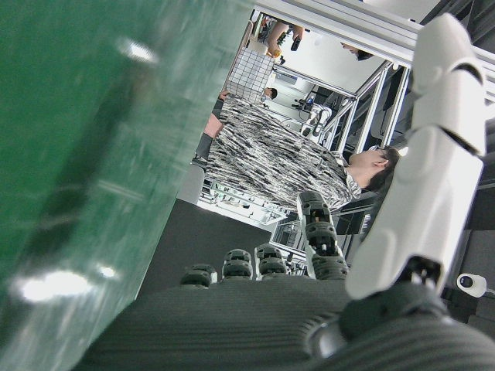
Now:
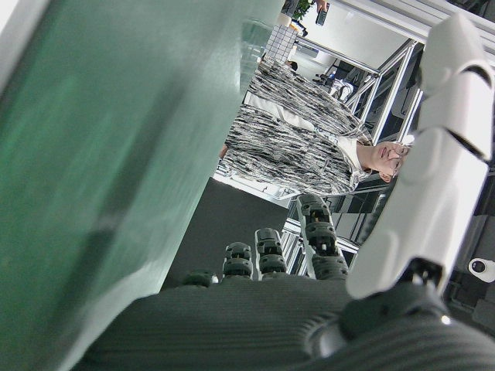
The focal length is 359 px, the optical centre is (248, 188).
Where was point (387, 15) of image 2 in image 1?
[356, 36]
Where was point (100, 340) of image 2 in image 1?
on the gripper
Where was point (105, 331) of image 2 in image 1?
on the gripper
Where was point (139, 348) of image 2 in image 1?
on the gripper
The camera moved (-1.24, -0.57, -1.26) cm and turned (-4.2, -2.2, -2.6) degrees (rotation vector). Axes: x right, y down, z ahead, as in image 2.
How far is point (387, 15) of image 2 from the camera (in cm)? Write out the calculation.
In image 1: (356, 36)
Lens distortion: small
Without the rotation = (356, 36) rotated by (4.2, 2.2, 2.6) degrees = (383, 7)
Parallax in y = 7 − 15 = -8 px, too small to triangulate
Depth by eye ≈ 54.2 cm
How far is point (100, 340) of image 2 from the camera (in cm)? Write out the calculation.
In image 1: it moves with the camera, so can't triangulate
Depth by eye ≈ 8.6 cm
